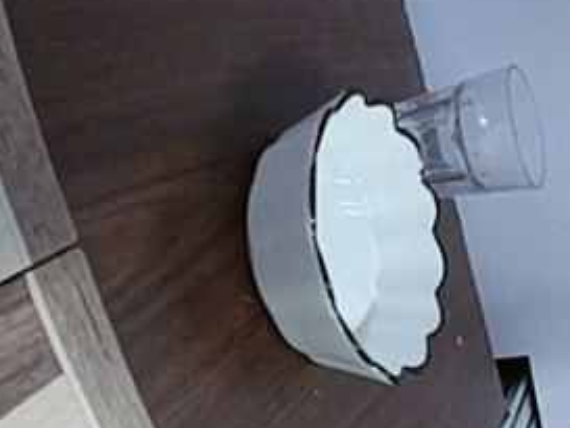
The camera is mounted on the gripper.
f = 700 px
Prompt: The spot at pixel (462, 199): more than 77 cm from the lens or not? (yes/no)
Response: no

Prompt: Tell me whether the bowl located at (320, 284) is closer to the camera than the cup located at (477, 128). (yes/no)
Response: yes

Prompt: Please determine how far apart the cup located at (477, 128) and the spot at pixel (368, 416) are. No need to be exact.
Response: 18 cm

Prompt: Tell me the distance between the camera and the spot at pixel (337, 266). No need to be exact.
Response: 36 cm

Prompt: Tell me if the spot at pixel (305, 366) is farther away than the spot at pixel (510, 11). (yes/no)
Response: no

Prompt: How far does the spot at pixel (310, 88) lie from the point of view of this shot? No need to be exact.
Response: 38 cm

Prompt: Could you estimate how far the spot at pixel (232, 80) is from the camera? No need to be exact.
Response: 32 cm

